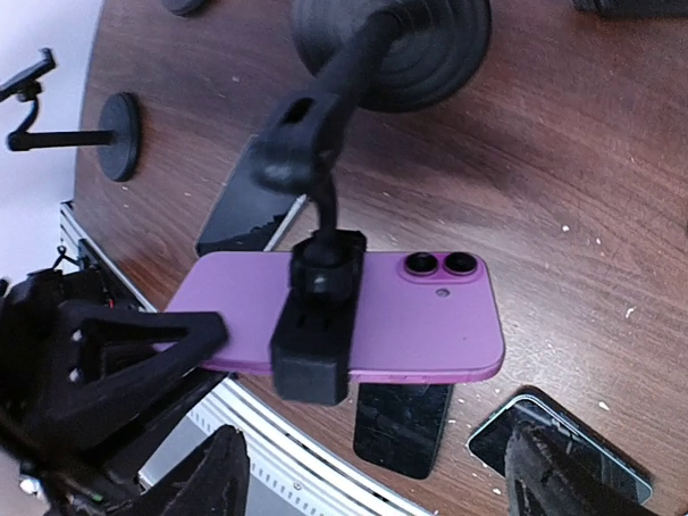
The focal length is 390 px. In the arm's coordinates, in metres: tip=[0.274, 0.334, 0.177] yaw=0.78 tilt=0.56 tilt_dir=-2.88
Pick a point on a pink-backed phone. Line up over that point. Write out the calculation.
Pink-backed phone: at (420, 333)
Spot straight below the gripper: (429, 383)
Gap right in the image ≈ -0.009 m
Gap up in the image ≈ 0.012 m
Image right, in the arm's axes = (cos(yaw), sin(yaw)) = (cos(0.78), sin(0.78)) = (0.711, 0.703)
Image up, in the arm's axes = (-sin(yaw), cos(yaw)) = (-0.703, 0.711)
Move = gap right × image right + gap up × image up = -0.009 × (0.711, 0.703) + 0.012 × (-0.703, 0.711) = (-0.015, 0.002) m
New position = tip + move = (0.274, 0.334) + (-0.015, 0.002) = (0.259, 0.336) m
Distance to move = √((-0.015)² + 0.002²) = 0.015 m
Lined up before moving (within 0.02 m)? 0.015 < 0.02, so yes
